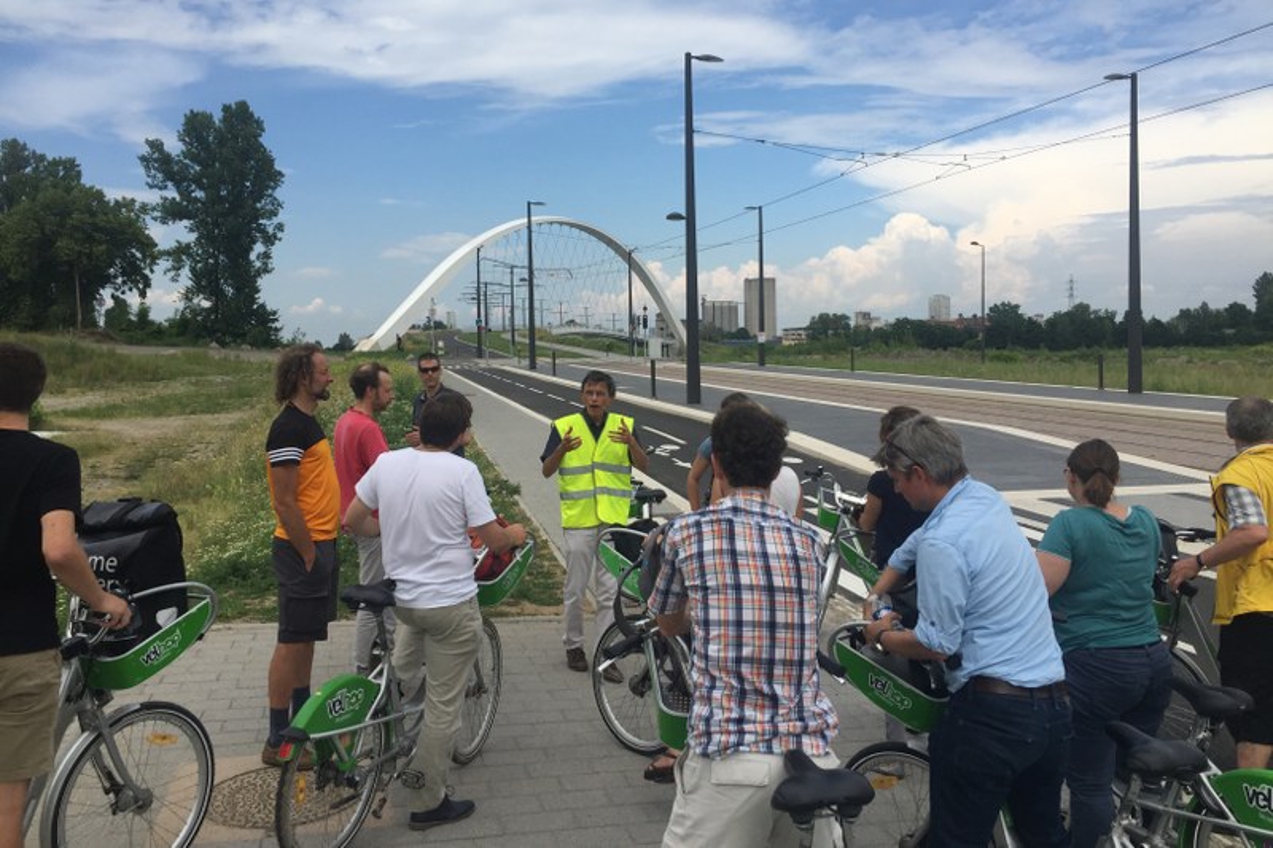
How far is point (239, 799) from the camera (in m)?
4.574
